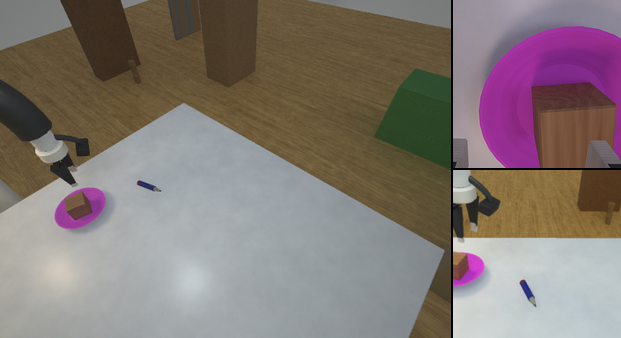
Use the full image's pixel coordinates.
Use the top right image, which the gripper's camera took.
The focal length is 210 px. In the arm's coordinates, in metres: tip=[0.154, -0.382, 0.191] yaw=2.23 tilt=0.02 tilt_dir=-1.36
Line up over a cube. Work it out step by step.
Cube: at (570, 122)
Spot straight below the gripper: (519, 83)
Offset right in the picture ~ 0.033 m
Offset up in the picture ~ -0.010 m
Picture right, in the arm's axes = (cos(yaw), sin(yaw)) = (cos(2.23), sin(2.23)) = (-0.612, 0.790)
Picture up, in the arm's axes = (-sin(yaw), cos(yaw)) = (-0.790, -0.612)
Move = offset right * picture right + offset up * picture up = 0.033 * (-0.612, 0.790) + (-0.010) * (-0.790, -0.612) = (-0.012, 0.032) m
Goal = tip + move = (0.154, -0.382) + (-0.012, 0.032) = (0.142, -0.350) m
Length of the move = sqrt((-0.012)**2 + 0.032**2) = 0.034 m
Already lined up (within 0.02 m)? 0.034 >= 0.02, so no
